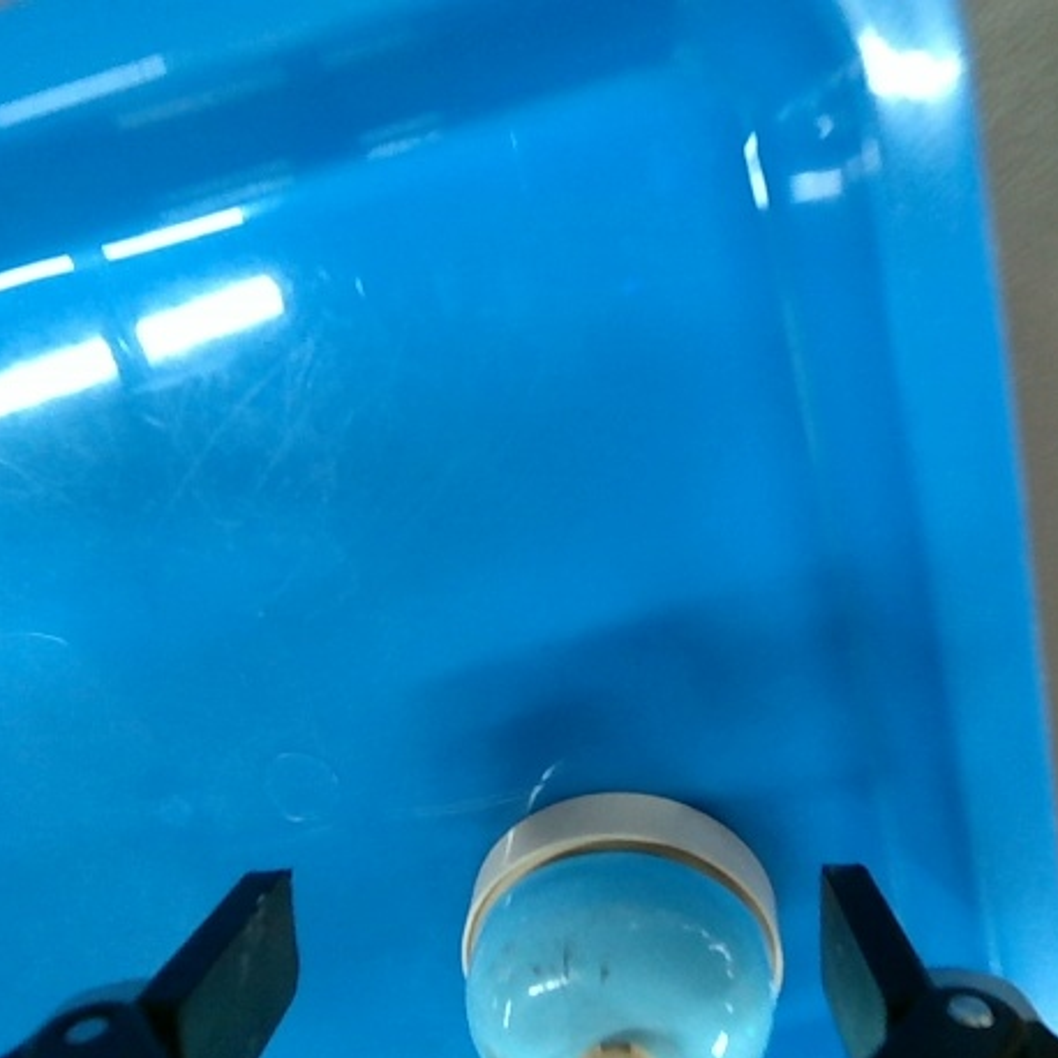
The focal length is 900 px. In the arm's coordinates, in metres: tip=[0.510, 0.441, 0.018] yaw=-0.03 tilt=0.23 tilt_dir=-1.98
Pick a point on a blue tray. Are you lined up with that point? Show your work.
Blue tray: pixel (925, 463)
Going straight down, the gripper lands at: (556, 883)
Gap right in the picture ≈ 0.056 m
Gap up in the picture ≈ 0.082 m
Picture right, in the arm's axes = (cos(yaw), sin(yaw)) = (cos(-0.03), sin(-0.03)) = (1.000, -0.030)
Picture up, in the arm's axes = (-sin(yaw), cos(yaw)) = (0.030, 1.000)
Move = gap right · picture right + gap up · picture up = 0.056 · (1.000, -0.030) + 0.082 · (0.030, 1.000) = (0.058, 0.080) m
Goal = tip + move = (0.510, 0.441) + (0.058, 0.080) = (0.568, 0.521) m
Length of the move = √(0.058² + 0.080²) = 0.099 m
Lined up (within 0.02 m)? 0.099 ≥ 0.02, so no
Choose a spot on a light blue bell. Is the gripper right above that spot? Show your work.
Light blue bell: pixel (620, 948)
Going straight down, the gripper lands at: (556, 883)
Gap right in the picture ≈ 0.012 m
Gap up in the picture ≈ -0.004 m
Picture right, in the arm's axes = (cos(yaw), sin(yaw)) = (cos(-0.03), sin(-0.03)) = (1.000, -0.030)
Picture up, in the arm's axes = (-sin(yaw), cos(yaw)) = (0.030, 1.000)
Move = gap right · picture right + gap up · picture up = 0.012 · (1.000, -0.030) + (-0.004) · (0.030, 1.000) = (0.012, -0.004) m
Goal = tip + move = (0.510, 0.441) + (0.012, -0.004) = (0.522, 0.437) m
Length of the move = √(0.012² + (-0.004)²) = 0.013 m
Lined up (within 0.02 m)? 0.013 < 0.02, so yes
